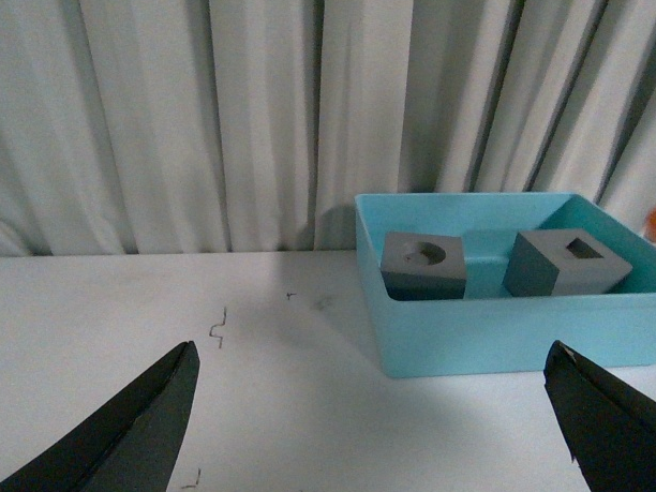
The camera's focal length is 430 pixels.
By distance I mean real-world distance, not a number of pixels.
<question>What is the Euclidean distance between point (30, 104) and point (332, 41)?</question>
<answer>354 millimetres</answer>
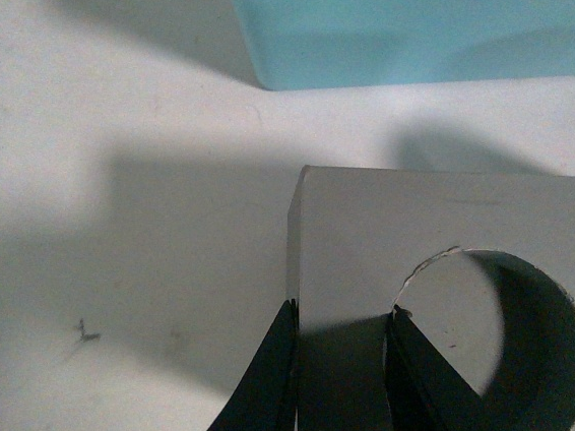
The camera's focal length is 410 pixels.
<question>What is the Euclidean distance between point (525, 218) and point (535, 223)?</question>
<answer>3 millimetres</answer>
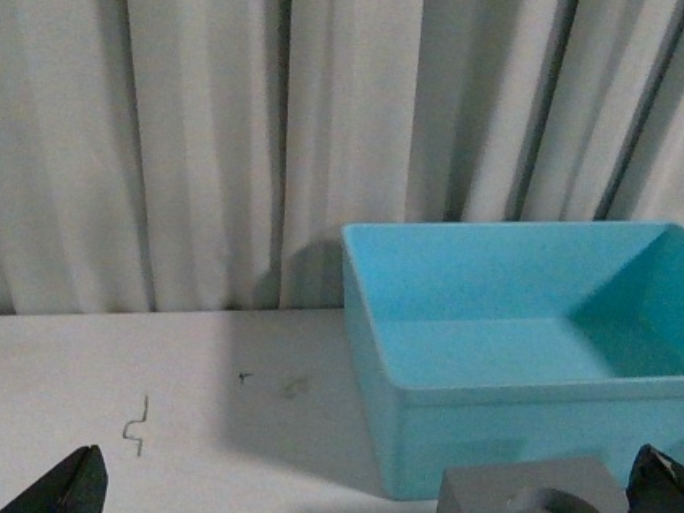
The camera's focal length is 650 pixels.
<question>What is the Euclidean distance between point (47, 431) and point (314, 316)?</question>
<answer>267 millimetres</answer>
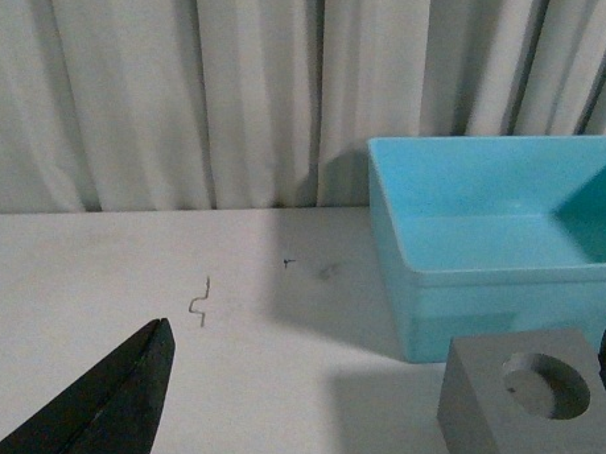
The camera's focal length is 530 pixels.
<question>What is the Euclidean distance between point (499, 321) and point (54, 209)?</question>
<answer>513 millimetres</answer>
